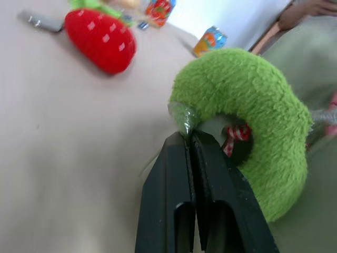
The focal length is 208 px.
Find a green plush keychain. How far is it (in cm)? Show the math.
Position in the image: (248, 113)
Opposite edges: (191, 61), (305, 179)
Size in the image = √((305 - 191)² + (179 - 61)²) = 164 px
Real size ≈ 7.4 cm
Distance = focal length · real size / size in the image = 208 · 7.4 / 164 = 9.4 cm
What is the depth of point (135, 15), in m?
0.50
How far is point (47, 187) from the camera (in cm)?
12.6
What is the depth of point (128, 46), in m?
0.25
